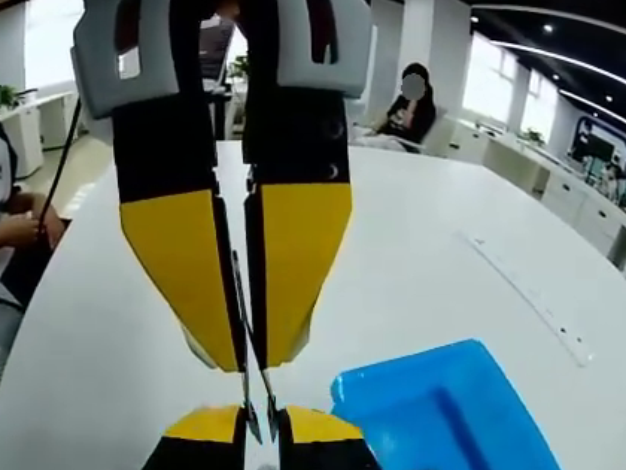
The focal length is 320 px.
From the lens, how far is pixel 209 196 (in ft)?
0.205

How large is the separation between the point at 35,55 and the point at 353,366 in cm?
527.2

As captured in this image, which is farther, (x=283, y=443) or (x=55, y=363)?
(x=55, y=363)

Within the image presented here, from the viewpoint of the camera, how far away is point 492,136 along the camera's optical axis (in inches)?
105.56

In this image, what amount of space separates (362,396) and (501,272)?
333 millimetres

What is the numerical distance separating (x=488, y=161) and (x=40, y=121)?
5.104 meters

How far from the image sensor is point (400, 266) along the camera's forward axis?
362mm

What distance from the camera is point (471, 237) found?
471 mm

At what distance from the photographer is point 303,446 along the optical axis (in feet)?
0.238

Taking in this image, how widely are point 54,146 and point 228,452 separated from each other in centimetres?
455.8

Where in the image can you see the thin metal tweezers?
[251,420]

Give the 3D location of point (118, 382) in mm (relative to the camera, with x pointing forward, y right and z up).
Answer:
(172, -134, -102)

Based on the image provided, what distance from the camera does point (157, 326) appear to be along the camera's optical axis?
0.739 feet

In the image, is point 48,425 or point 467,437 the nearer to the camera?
point 48,425

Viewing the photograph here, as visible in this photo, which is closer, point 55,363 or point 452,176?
point 55,363

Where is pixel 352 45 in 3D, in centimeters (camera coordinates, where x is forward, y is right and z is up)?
(6.9, 1.1, 4.8)

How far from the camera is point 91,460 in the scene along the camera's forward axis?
0.117 metres

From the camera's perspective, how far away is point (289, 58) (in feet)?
0.216
